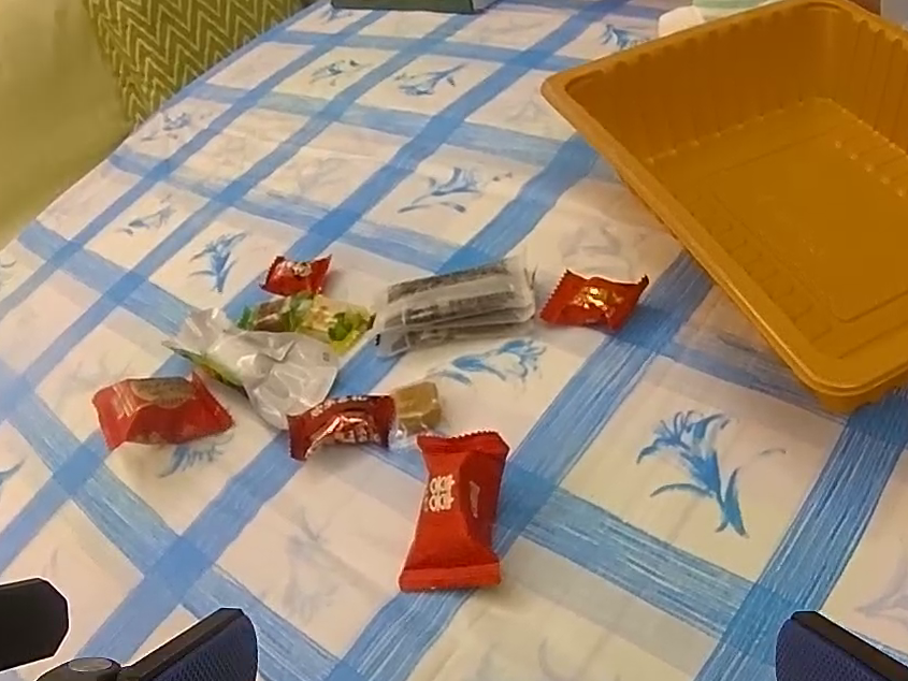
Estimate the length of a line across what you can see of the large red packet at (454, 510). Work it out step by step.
Actual span ≈ 6.2 cm
Endpoints: (449, 588), (459, 436)
Span in the image = √((459 - 449)² + (588 - 436)²) = 152 px
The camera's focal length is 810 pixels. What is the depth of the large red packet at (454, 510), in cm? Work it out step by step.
Distance = focal length · actual span / span in the image = 810 · 6.2 / 152 = 33.0 cm
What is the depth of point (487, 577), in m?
0.31
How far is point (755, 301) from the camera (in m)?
0.30
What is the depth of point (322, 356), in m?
0.40
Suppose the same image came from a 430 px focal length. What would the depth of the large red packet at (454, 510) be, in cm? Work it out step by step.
Distance = focal length · actual span / span in the image = 430 · 6.2 / 152 = 17.5 cm
